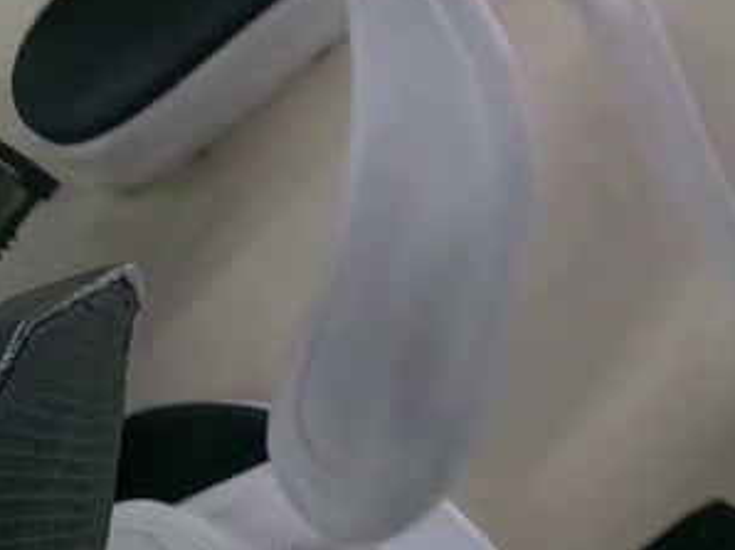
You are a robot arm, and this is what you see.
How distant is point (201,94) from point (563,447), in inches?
Roughly 5.3 in.
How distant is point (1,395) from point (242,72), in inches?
Roughly 7.7 in.
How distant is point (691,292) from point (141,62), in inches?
Roughly 6.2 in.
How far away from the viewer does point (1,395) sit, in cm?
It's roughly 7.0 cm from the lens.
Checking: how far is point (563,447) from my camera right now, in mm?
Depth: 180 mm.
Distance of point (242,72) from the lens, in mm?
Around 256 mm.
